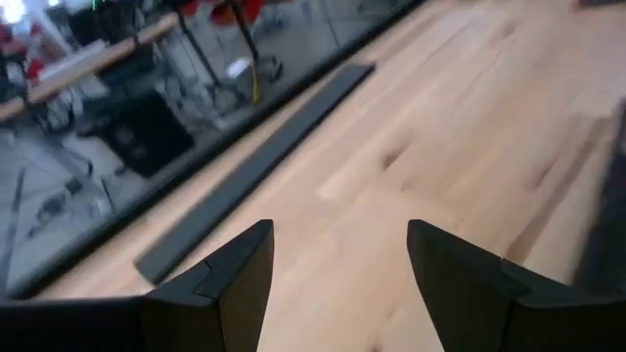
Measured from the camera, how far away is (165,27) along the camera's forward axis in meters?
1.94

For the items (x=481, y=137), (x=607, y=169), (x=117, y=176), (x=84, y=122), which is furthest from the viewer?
(x=117, y=176)

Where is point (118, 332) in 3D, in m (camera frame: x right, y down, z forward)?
(-0.022, 0.017, 0.035)

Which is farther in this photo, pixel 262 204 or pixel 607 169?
pixel 262 204

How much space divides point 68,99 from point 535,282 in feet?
8.18

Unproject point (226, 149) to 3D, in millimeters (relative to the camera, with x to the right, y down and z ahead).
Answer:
(-110, -38, 390)

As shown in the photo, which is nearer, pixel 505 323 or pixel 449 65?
pixel 505 323

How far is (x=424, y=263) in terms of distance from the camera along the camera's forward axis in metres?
0.09

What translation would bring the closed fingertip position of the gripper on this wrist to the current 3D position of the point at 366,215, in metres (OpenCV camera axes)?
(0.030, 0.009, 0.140)

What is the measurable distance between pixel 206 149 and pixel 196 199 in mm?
71

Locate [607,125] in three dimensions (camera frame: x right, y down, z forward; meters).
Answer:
(0.220, -0.041, 0.235)

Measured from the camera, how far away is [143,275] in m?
0.28

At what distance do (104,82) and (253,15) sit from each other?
59.74 inches

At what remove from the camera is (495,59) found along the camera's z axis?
0.36 metres

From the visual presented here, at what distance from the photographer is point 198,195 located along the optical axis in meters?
0.35

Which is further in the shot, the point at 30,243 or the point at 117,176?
the point at 117,176

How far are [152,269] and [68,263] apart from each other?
11.3cm

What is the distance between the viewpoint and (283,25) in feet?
10.02

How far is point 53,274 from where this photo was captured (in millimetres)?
310

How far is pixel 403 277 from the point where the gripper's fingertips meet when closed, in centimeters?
11.1

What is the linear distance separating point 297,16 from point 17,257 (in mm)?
2816

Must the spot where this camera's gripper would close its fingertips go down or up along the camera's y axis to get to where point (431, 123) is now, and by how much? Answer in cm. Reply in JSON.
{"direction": "up", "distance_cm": 7.4}

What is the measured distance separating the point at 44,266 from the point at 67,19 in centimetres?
213.1

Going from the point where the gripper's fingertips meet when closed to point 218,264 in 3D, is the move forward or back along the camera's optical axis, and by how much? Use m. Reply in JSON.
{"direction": "back", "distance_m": 0.040}

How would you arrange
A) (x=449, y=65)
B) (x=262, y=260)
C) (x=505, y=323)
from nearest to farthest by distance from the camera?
1. (x=505, y=323)
2. (x=262, y=260)
3. (x=449, y=65)

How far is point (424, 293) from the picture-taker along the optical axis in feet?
0.30

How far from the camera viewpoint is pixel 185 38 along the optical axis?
2.34 metres
